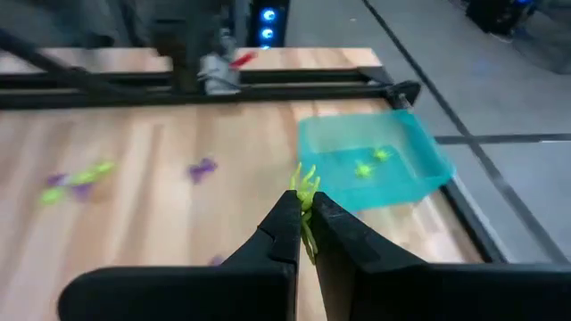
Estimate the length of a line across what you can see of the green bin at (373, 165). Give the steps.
Actual size ≈ 13.9 cm
Edge pixels: (370, 114), (378, 207)
Apparent size = sqrt((378 - 370)^2 + (207 - 114)^2) = 93 px
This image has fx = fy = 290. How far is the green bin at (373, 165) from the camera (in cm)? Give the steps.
Depth = focal length * actual size / apparent size = 290 * 13.9 / 93 = 43.3 cm
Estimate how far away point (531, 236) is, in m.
1.366
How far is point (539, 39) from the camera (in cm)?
277.9
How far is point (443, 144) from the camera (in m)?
1.740
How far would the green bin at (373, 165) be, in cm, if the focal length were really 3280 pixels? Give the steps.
Depth = focal length * actual size / apparent size = 3280 * 13.9 / 93 = 490.2 cm
